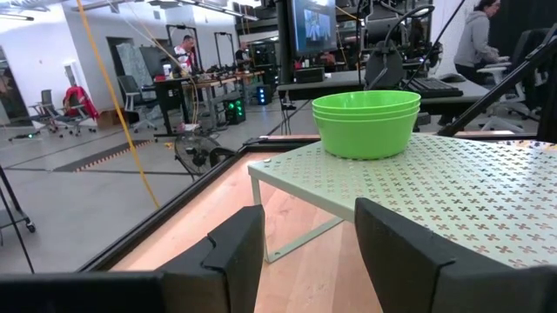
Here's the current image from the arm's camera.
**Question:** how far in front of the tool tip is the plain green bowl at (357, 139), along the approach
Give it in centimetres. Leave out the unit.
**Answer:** 17.9

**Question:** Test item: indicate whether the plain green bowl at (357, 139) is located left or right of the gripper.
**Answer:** right

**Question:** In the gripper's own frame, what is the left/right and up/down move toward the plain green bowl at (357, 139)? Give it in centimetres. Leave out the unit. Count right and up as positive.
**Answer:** 6.7, -2.3

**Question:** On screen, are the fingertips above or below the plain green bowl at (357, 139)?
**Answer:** below

